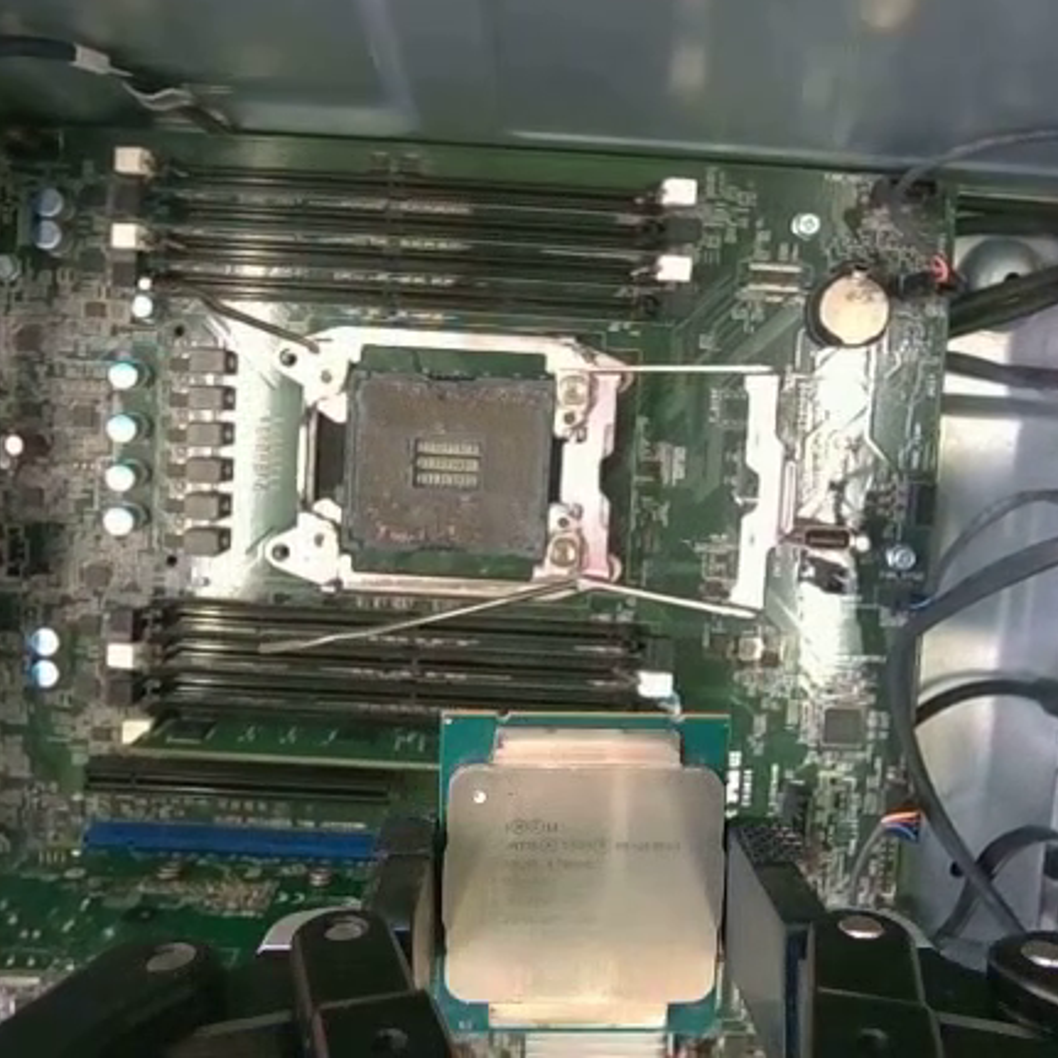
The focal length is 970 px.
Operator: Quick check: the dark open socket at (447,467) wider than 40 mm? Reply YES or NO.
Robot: YES
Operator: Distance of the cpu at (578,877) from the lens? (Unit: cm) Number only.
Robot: 14.5
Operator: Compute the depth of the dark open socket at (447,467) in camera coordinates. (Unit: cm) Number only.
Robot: 28.2
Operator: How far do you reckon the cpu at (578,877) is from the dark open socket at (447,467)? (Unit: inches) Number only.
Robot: 6.1
